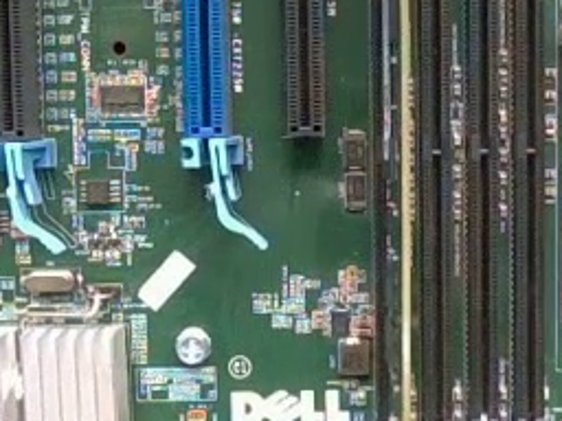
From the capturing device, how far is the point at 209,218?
0.19m

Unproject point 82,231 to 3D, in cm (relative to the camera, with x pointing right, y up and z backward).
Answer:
(-4.4, -0.4, -19.5)

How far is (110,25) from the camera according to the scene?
191 millimetres

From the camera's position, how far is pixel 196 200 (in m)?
0.19

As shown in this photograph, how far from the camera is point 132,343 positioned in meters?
0.20

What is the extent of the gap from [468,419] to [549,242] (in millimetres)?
44

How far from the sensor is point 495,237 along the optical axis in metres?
0.19

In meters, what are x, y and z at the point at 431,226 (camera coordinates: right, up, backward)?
(0.033, -0.004, -0.188)

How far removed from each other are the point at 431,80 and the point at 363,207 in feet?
0.10

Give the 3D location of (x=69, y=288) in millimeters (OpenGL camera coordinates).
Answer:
(-46, -17, -194)

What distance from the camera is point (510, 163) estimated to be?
188 mm

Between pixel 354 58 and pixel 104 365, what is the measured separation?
8.5cm

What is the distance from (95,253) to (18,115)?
0.03m

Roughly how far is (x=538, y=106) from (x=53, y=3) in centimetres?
10.8

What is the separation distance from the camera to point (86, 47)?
7.54 inches

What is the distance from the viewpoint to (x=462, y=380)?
7.51 inches

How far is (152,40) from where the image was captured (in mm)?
191

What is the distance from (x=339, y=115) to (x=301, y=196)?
0.065ft
